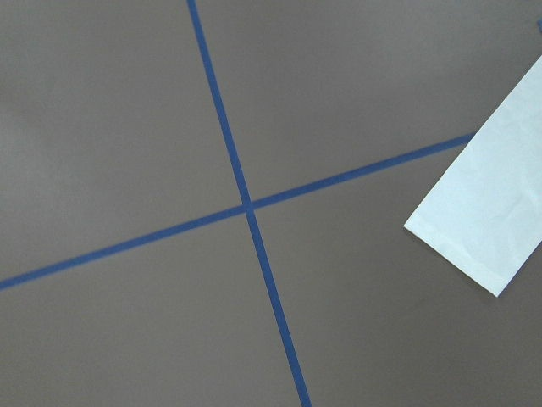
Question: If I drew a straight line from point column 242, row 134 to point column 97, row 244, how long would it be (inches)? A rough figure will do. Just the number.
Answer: 8

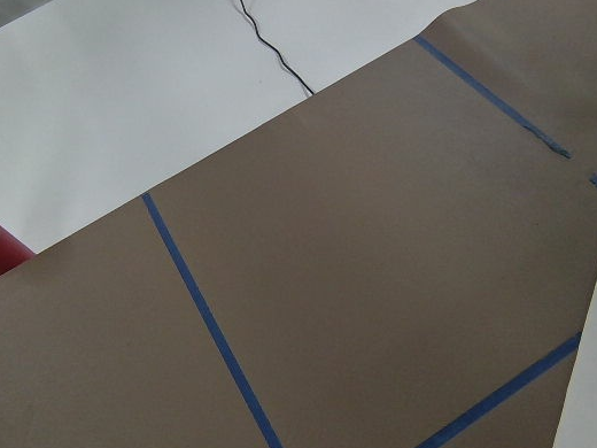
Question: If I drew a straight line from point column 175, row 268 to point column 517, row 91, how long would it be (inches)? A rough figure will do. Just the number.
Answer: 17

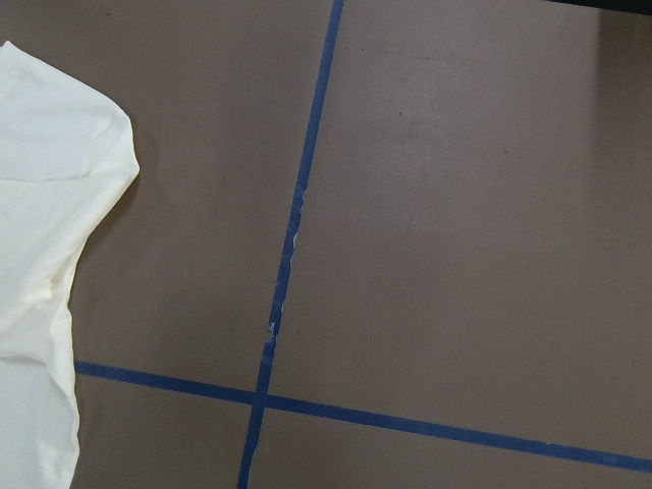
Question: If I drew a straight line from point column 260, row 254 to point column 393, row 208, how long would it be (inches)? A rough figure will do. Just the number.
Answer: 5

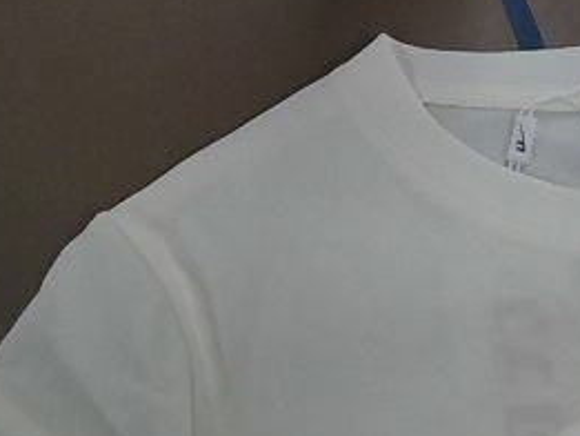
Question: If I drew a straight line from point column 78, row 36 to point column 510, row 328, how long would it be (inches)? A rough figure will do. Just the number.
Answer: 8

